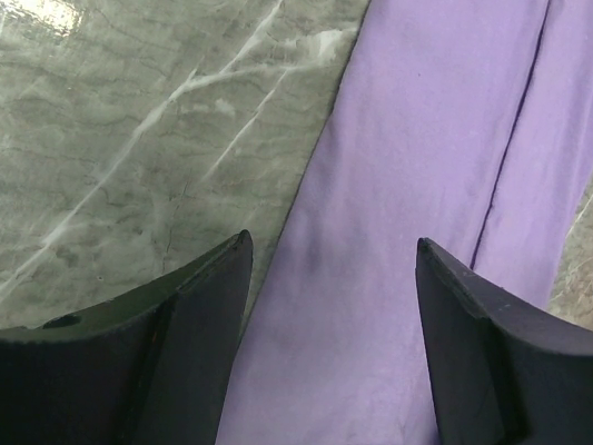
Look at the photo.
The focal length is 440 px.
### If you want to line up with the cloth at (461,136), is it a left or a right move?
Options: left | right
right

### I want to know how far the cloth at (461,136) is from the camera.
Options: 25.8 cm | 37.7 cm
25.8 cm

